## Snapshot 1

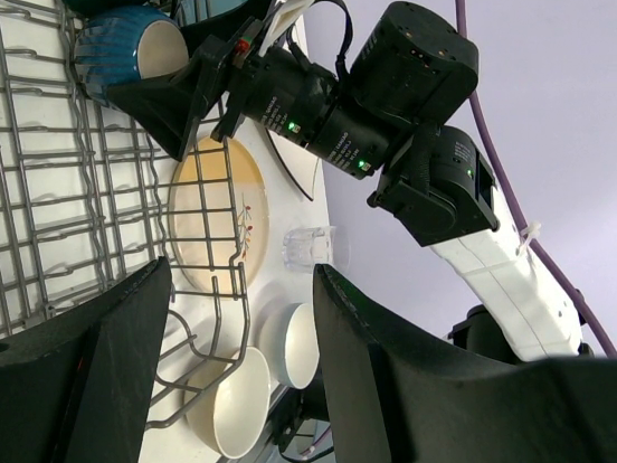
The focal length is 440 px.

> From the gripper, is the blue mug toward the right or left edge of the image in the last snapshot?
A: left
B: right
A: left
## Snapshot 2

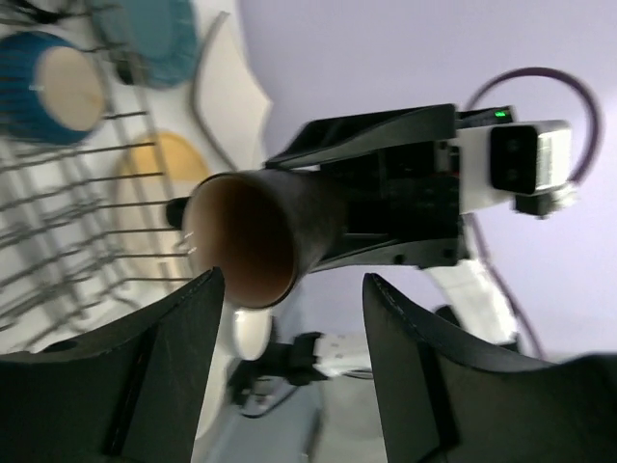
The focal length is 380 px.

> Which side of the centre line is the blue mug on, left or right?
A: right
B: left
B: left
